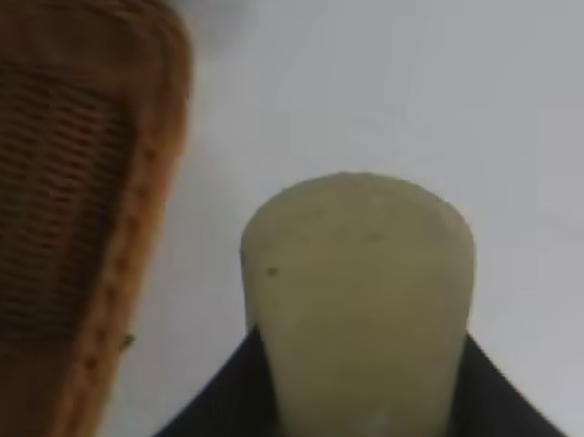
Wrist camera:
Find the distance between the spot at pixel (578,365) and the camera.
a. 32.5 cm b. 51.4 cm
a
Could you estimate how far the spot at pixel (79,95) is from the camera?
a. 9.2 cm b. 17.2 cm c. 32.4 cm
c
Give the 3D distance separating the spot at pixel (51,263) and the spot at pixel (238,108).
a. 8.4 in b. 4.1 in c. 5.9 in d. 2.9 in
b
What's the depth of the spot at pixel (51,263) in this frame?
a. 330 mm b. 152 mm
a
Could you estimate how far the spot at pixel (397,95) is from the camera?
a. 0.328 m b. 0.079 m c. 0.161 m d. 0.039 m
a
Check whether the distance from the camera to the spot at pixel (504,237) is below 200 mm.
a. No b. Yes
a
